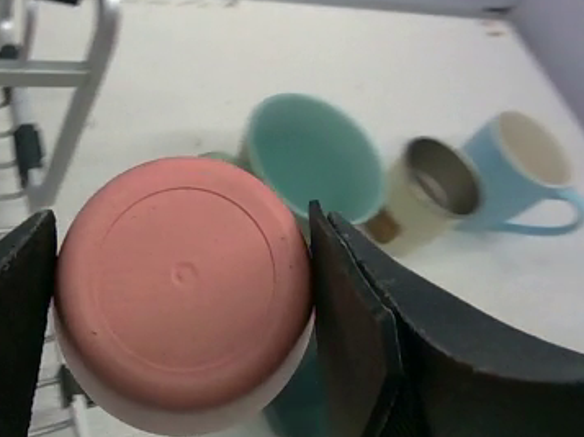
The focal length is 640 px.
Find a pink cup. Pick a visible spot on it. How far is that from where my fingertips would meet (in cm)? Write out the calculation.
Where the fingertips would meet: at (185, 256), depth ≈ 14.8 cm
Pink cup: at (184, 292), depth ≈ 13.2 cm
Ahead = object depth − fingertip depth = 13.2 − 14.8 = -1.6 cm
Right of the fingertips ≈ 0.1 cm
Down from the fingertips ≈ 0.5 cm
Total distance = √(ahead² + right² + down²) = √((-1.6)² + 0.1² + 0.5²) = 1.7 cm
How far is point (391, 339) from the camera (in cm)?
8.6
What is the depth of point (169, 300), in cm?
13.1
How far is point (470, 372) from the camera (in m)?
0.063
